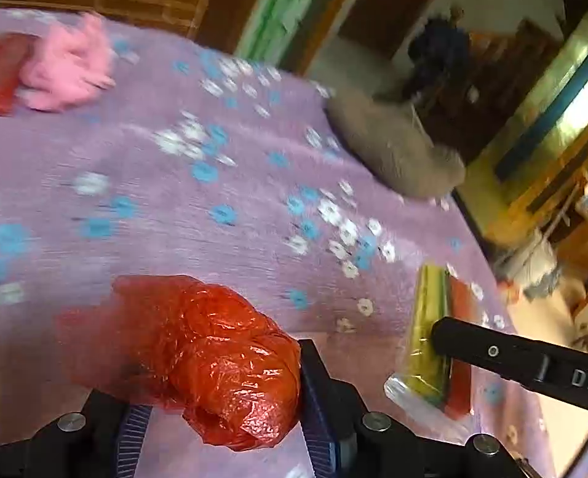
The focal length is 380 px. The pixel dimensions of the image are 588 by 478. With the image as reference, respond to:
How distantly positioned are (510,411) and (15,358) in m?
0.478

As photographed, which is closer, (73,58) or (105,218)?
(105,218)

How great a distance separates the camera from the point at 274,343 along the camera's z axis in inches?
4.11

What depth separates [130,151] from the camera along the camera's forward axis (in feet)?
1.034

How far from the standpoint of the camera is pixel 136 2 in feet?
2.699

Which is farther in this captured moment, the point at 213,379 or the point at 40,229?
the point at 40,229

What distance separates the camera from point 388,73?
406.0 centimetres

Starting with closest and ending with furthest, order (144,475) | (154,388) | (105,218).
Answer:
(154,388) < (144,475) < (105,218)

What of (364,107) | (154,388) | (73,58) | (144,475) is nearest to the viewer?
(154,388)

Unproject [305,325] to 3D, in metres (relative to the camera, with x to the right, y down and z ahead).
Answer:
(0.010, 0.067, 0.292)

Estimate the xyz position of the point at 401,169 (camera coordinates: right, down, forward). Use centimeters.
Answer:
(14.7, -9.3, 49.8)

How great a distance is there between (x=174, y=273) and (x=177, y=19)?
946 mm

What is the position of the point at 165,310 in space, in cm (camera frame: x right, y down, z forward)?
(-3.5, 2.0, 10.1)

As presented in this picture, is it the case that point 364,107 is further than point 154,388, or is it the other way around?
point 364,107

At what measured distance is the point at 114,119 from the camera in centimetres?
33.2

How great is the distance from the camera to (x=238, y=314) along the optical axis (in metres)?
0.106

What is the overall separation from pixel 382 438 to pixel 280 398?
0.100ft

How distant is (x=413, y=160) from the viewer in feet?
1.727

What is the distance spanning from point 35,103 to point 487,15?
515.3 centimetres

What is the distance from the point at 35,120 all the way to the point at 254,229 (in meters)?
0.231

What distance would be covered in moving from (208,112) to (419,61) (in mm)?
3158

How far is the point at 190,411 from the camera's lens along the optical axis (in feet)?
0.290

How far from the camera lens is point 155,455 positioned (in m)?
0.179
